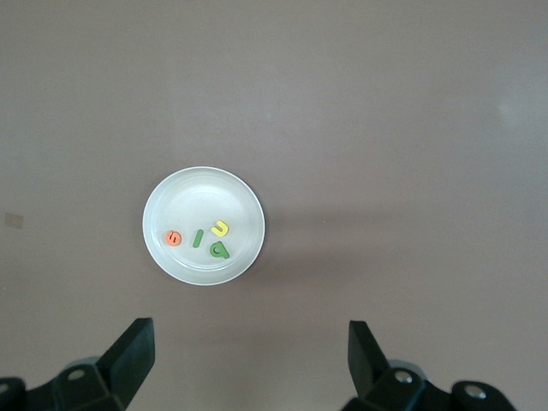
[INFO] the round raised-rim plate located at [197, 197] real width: 19.9 centimeters
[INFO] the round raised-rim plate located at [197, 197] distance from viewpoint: 55.4 centimeters
